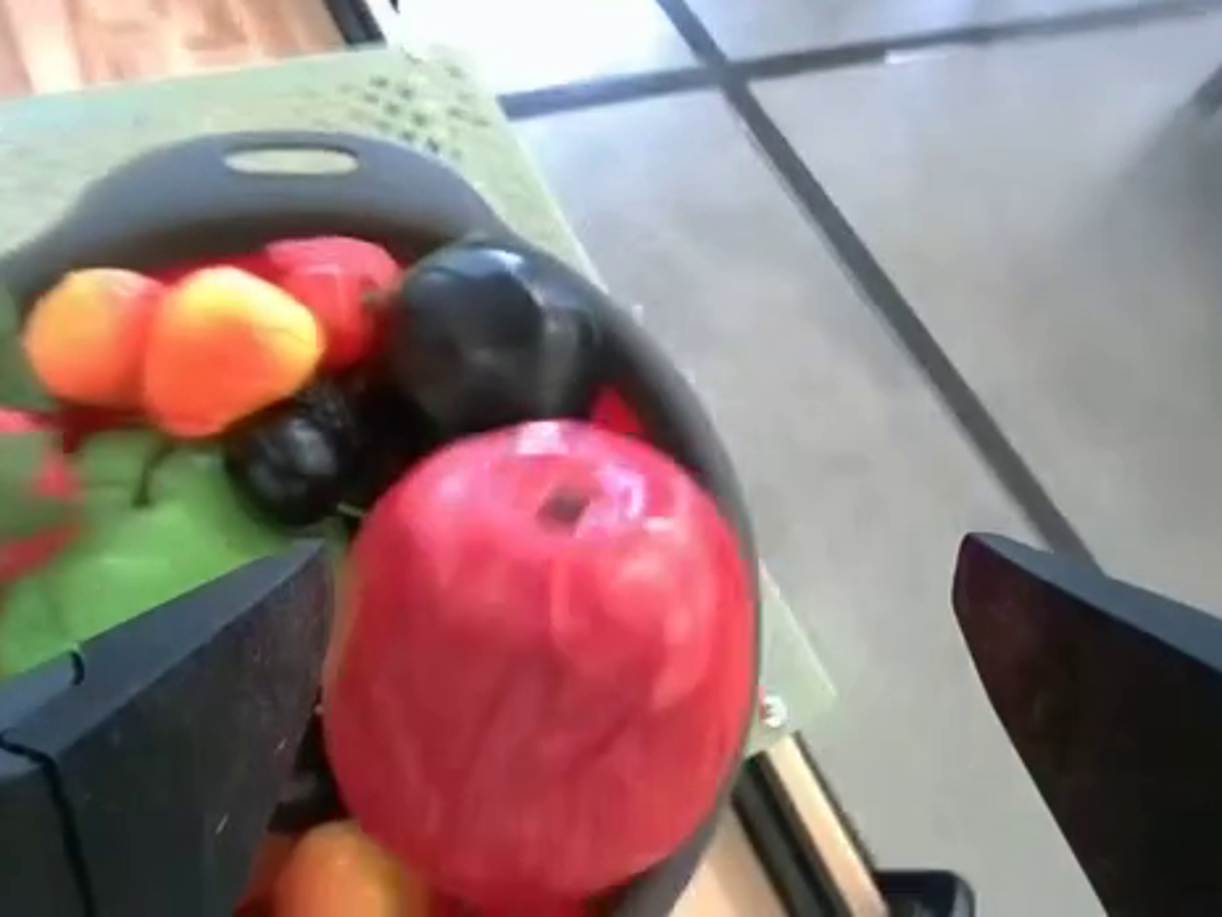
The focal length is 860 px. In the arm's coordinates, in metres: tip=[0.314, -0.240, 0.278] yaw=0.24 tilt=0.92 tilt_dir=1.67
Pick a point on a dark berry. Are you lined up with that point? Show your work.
Dark berry: pixel (485, 338)
Going straight down, the gripper lands at: (617, 657)
Gap right in the picture ~ -0.023 m
Gap up in the picture ~ 0.077 m
Picture right, in the arm's axes = (cos(yaw), sin(yaw)) = (cos(0.24), sin(0.24)) = (0.971, 0.238)
Picture up, in the arm's axes = (-sin(yaw), cos(yaw)) = (-0.238, 0.971)
Move = gap right * picture right + gap up * picture up = -0.023 * (0.971, 0.238) + 0.077 * (-0.238, 0.971) = (-0.041, 0.069) m
Goal = tip + move = (0.314, -0.240) + (-0.041, 0.069) = (0.273, -0.171) m
Distance to move = sqrt((-0.041)**2 + 0.069**2) = 0.080 m
Lined up (within 0.02 m)? 0.080 >= 0.02, so no
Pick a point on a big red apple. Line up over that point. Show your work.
Big red apple: pixel (535, 657)
Going straight down, the gripper lands at: (617, 657)
Gap right in the picture ~ -0.012 m
Gap up in the picture ~ 0.000 m
Picture right, in the arm's axes = (cos(yaw), sin(yaw)) = (cos(0.24), sin(0.24)) = (0.971, 0.238)
Picture up, in the arm's axes = (-sin(yaw), cos(yaw)) = (-0.238, 0.971)
Move = gap right * picture right + gap up * picture up = -0.012 * (0.971, 0.238) + 0.000 * (-0.238, 0.971) = (-0.012, -0.003) m
Goal = tip + move = (0.314, -0.240) + (-0.012, -0.003) = (0.302, -0.243) m
Distance to move = sqrt((-0.012)**2 + (-0.003)**2) = 0.012 m
Lined up before the move (within 0.02 m)? 0.012 < 0.02, so yes
